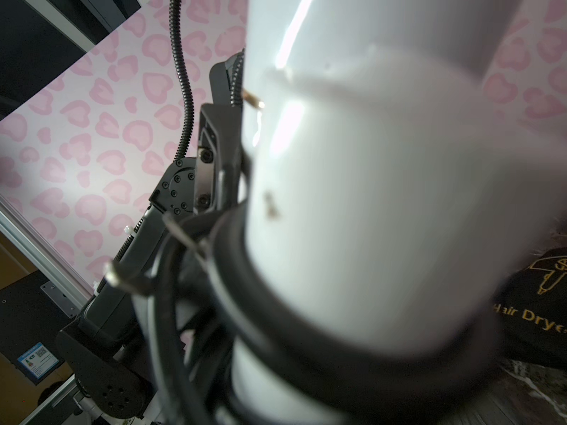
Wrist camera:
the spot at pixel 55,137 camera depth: 57.3cm.
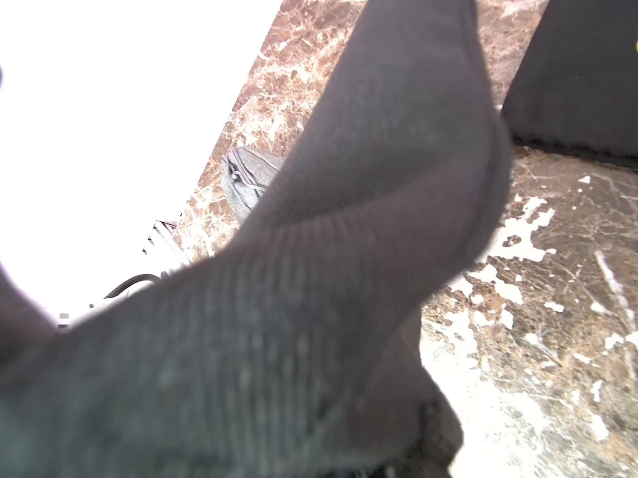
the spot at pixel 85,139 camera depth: 45.9cm.
